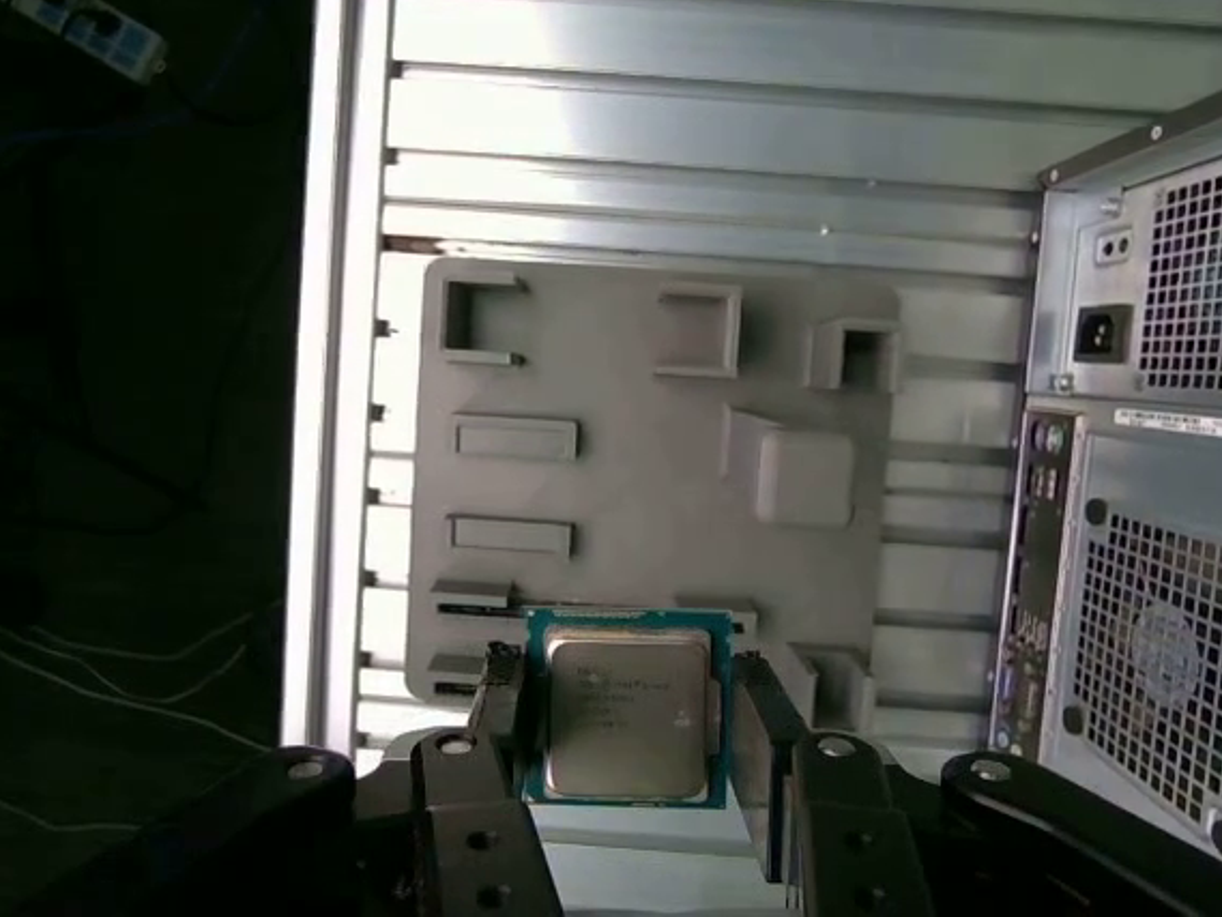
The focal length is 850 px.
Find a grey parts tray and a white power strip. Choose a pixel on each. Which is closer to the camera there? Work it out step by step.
Grey parts tray: pixel (643, 434), depth ≈ 39.1 cm
White power strip: pixel (132, 48), depth ≈ 119.4 cm
Compare the depths: 39.1 < 119.4
Answer: grey parts tray
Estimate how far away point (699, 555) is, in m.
0.394
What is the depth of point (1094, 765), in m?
0.313
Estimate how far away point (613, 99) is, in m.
0.390
